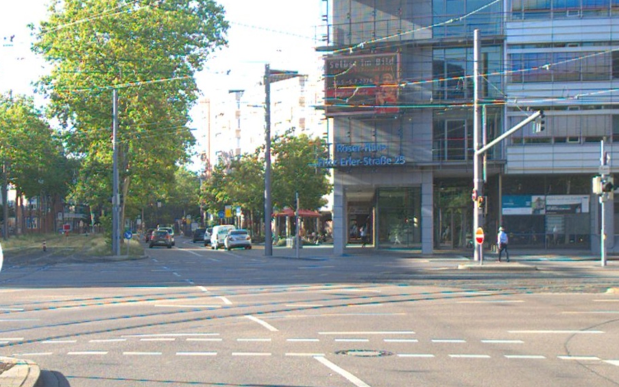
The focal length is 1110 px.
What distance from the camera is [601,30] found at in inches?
2416

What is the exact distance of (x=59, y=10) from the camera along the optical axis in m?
70.2

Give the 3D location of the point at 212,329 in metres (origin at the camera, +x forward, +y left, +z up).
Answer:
(17.38, 1.53, -2.05)

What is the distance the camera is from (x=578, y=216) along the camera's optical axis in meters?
63.2

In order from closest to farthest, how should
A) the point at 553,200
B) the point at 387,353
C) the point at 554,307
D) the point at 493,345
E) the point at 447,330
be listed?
1. the point at 387,353
2. the point at 493,345
3. the point at 447,330
4. the point at 554,307
5. the point at 553,200

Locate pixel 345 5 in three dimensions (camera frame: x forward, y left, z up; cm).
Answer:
(6546, -211, 1048)

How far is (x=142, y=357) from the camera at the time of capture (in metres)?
13.5

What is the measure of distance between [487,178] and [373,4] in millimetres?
12412

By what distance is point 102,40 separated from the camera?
66.7m

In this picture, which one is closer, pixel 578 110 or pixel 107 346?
pixel 107 346

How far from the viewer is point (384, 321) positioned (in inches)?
734

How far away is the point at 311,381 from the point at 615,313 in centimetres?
1071

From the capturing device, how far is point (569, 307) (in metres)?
21.9

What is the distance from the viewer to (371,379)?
11.8 metres

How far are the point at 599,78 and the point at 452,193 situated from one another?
11706 millimetres

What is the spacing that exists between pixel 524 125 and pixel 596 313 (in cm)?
4228

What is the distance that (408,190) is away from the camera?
69121mm

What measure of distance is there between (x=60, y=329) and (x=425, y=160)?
46708 mm

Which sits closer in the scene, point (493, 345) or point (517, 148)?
point (493, 345)

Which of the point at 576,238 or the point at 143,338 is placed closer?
the point at 143,338

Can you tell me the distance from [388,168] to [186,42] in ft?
46.0

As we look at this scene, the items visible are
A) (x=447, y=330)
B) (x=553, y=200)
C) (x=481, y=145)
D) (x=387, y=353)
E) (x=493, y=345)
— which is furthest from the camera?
(x=553, y=200)

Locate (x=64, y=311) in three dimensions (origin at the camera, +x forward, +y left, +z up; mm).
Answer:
(20890, 4680, -2153)
